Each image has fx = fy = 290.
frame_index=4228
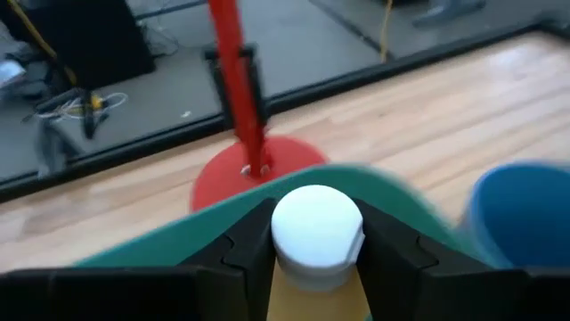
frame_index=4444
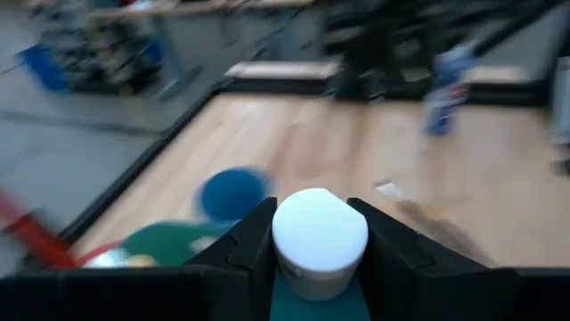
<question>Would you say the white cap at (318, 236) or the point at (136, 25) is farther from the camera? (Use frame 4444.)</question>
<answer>point at (136, 25)</answer>
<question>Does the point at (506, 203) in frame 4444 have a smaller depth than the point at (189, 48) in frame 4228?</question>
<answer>yes</answer>
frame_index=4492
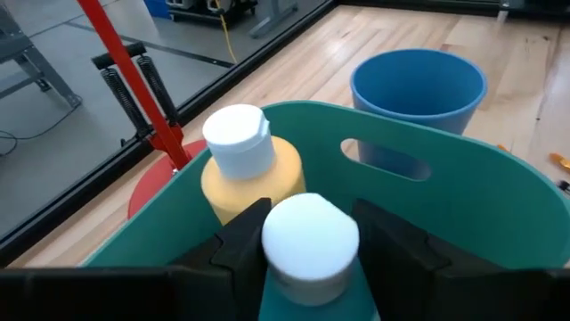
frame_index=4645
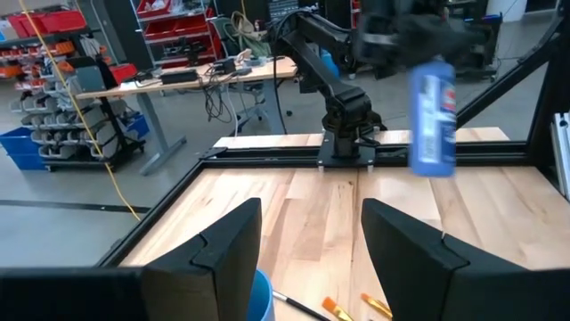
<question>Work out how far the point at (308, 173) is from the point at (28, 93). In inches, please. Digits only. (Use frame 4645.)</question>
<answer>119.8</answer>
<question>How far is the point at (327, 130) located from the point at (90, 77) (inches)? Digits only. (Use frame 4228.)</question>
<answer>91.4</answer>
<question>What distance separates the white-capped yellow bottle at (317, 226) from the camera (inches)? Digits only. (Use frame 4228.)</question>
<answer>3.4</answer>
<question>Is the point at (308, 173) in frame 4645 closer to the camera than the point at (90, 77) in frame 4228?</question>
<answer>yes</answer>
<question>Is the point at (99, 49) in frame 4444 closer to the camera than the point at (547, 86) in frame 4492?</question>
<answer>no</answer>
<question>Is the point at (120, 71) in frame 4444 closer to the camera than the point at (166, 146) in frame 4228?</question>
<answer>no</answer>
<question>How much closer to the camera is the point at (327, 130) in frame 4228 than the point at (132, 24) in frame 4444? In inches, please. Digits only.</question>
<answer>92.3</answer>
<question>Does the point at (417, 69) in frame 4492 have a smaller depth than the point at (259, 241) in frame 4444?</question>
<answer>no</answer>
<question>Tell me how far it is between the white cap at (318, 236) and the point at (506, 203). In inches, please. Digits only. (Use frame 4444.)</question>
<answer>17.9</answer>
